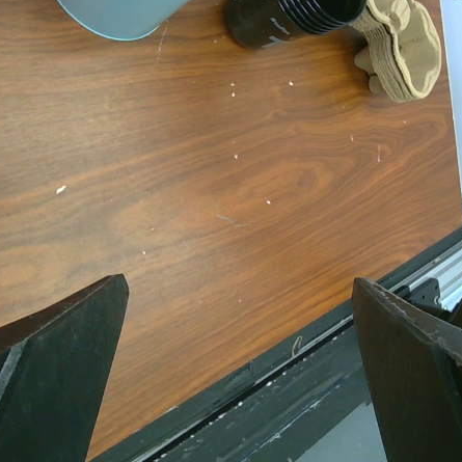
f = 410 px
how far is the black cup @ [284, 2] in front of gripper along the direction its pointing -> 27.6 cm
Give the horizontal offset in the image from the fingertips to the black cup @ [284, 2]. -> Right 3.1 cm
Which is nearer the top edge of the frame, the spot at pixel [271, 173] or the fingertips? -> The spot at pixel [271, 173]
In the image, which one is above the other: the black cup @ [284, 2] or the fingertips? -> The black cup @ [284, 2]
